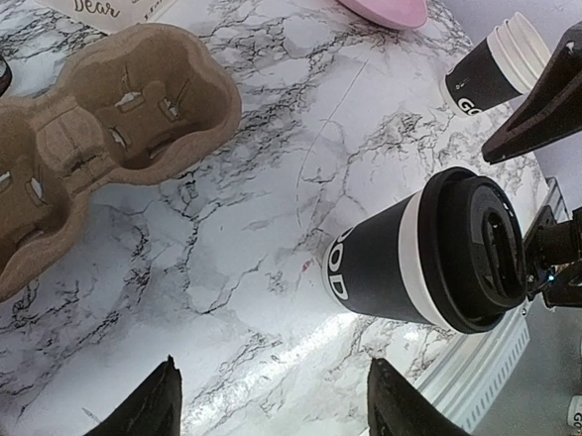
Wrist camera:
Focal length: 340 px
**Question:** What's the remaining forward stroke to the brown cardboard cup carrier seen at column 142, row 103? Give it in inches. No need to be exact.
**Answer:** 7 inches

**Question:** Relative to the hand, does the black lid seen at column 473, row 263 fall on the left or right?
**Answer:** Right

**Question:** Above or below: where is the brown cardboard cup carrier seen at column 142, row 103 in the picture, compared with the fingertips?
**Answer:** Above

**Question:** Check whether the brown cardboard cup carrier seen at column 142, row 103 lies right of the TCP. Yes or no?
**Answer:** No

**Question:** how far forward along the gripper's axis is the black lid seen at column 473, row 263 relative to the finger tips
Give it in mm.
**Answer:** 41 millimetres

